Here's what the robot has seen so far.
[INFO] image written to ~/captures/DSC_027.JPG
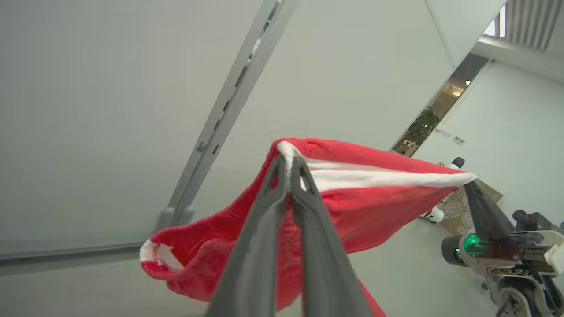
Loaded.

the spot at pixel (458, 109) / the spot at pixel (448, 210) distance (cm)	168.4
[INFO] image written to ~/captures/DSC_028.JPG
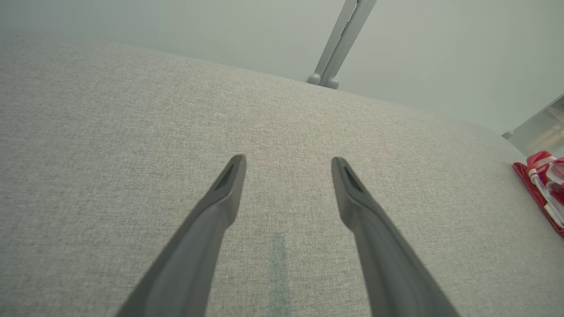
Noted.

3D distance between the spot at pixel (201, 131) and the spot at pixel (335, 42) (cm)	51.4
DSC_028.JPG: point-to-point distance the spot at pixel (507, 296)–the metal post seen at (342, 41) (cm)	58.2
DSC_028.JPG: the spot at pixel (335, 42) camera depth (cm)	56.9
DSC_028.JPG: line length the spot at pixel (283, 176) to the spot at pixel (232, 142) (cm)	5.7
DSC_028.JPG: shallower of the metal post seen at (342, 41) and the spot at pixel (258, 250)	spot at pixel (258, 250)
